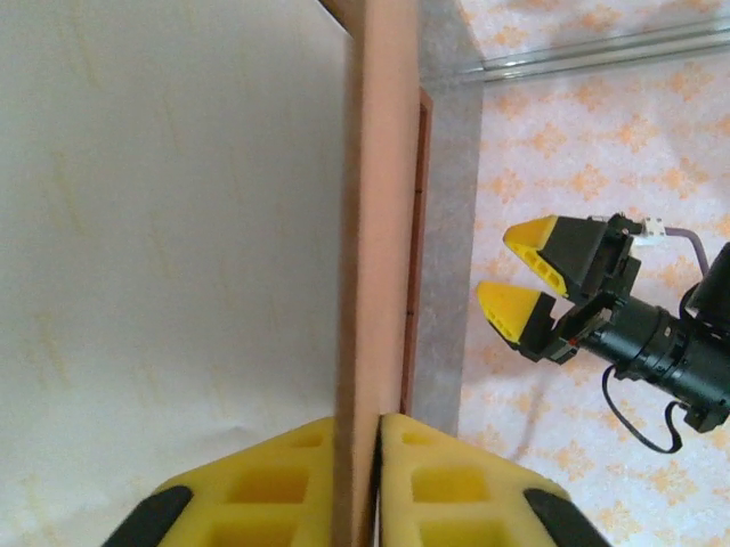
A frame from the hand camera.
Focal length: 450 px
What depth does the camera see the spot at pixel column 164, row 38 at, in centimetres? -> 20.1 centimetres
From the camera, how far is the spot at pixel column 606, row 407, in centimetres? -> 64.6 centimetres
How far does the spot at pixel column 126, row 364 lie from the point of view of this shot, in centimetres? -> 19.2 centimetres
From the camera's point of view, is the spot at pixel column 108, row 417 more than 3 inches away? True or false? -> true
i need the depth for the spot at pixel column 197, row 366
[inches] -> 9.0 inches
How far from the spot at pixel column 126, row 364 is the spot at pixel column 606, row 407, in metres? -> 0.664 metres
